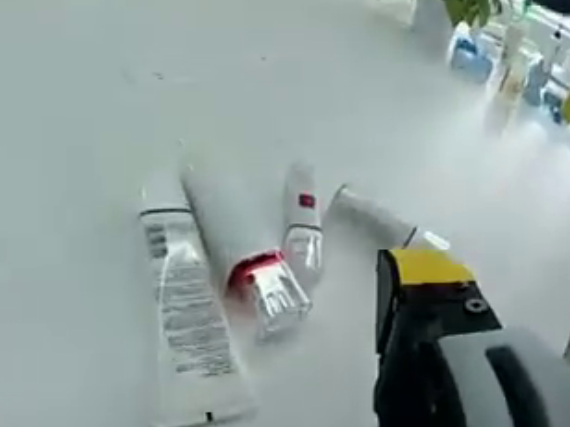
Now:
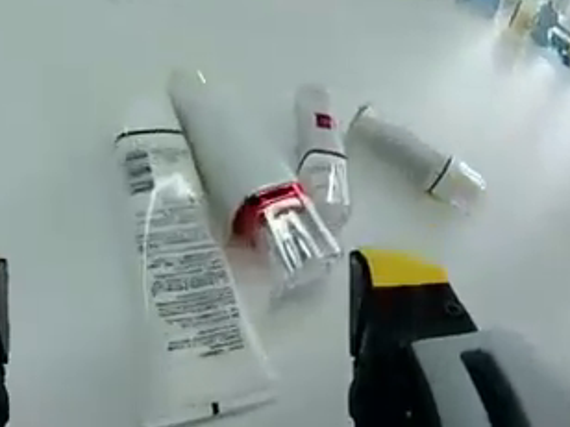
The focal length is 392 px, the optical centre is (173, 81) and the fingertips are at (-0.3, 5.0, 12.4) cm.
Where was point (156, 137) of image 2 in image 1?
[170, 215]
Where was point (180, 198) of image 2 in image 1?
[188, 261]
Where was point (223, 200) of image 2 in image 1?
[220, 263]
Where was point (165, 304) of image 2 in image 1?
[174, 338]
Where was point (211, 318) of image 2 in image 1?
[209, 349]
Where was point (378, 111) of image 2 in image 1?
[356, 190]
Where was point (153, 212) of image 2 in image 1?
[167, 271]
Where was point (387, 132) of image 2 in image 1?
[361, 207]
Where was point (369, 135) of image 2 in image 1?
[347, 210]
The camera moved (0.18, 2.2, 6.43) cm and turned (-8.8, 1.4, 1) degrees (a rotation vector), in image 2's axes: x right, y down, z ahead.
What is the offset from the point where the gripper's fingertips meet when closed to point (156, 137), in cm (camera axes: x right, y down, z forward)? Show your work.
In image 1: (170, 215)
Lens distortion: too large to triangulate
Estimated depth ≈ 22.2 cm
Right of the camera = (x − centre x) × depth ÷ focal length = (156 − 173) × 22.2 ÷ 392 = -1.0 cm
Down from the camera = (y − centre y) × depth ÷ focal length = (137 − 81) × 22.2 ÷ 392 = 3.2 cm
From the fingertips = (right, down, depth) − fingertips = (-1.0, 3.2, 22.2) − (-0.3, 5.0, 12.4) = (-0.7, -1.8, 9.8) cm
Between the fingers? no
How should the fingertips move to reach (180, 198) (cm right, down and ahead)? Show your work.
In image 1: (188, 261)
Lens distortion: too large to triangulate
Estimated depth ≈ 19.5 cm
Right of the camera ≈ 0.4 cm
Down from the camera ≈ 6.0 cm
From the fingertips = (right, down, depth) − fingertips = (0.4, 6.0, 19.5) − (-0.3, 5.0, 12.4) = (0.7, 1.0, 7.1) cm
Between the fingers? no
